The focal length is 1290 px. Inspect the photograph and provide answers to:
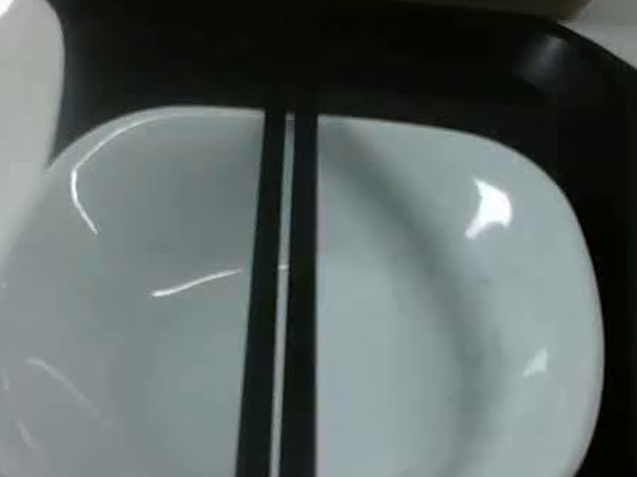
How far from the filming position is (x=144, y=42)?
394mm

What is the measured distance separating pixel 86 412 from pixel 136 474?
0.018 meters

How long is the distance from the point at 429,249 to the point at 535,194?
0.092 feet

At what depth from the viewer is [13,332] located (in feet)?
0.843

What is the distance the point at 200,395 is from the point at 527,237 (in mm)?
80

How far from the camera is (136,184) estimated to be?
0.296 meters

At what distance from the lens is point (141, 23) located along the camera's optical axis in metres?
0.397

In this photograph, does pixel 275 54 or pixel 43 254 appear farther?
pixel 275 54

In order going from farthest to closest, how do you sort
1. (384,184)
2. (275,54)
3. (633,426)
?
1. (275,54)
2. (384,184)
3. (633,426)

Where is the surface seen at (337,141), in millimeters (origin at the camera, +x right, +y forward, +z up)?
(4, 311, 23)

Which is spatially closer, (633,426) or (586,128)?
(633,426)

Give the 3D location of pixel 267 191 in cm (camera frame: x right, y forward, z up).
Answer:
(-1.2, 30.3, 1.1)

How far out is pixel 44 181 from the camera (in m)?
0.293

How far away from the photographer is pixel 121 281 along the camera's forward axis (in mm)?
288

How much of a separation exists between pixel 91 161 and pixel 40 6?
0.245 feet

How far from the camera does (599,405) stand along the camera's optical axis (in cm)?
24.9

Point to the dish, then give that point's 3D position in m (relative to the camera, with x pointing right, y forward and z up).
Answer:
(445, 335), at (0.028, 0.286, -0.022)

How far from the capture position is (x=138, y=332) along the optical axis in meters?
0.284
